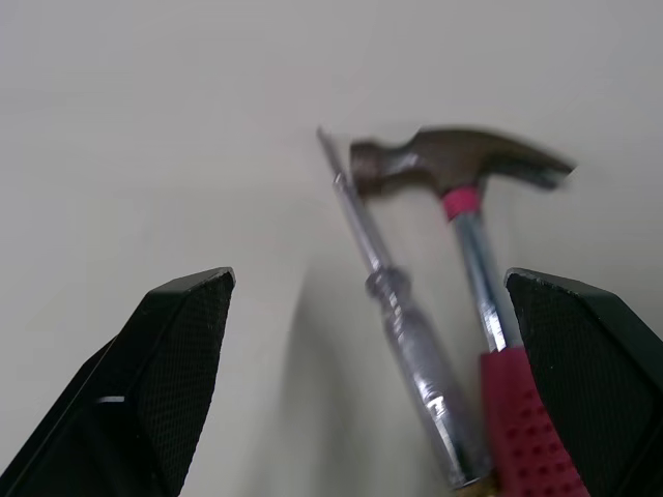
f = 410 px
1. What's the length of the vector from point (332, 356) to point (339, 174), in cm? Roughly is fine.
Approximately 7 centimeters.
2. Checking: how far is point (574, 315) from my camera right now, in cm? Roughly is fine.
About 7 centimeters from the camera.
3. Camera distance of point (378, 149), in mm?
It's roughly 147 millimeters from the lens.
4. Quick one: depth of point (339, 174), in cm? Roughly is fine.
It's 15 centimeters away.
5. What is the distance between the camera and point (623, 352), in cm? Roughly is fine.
It's roughly 6 centimeters from the lens.
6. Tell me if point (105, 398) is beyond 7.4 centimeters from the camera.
no
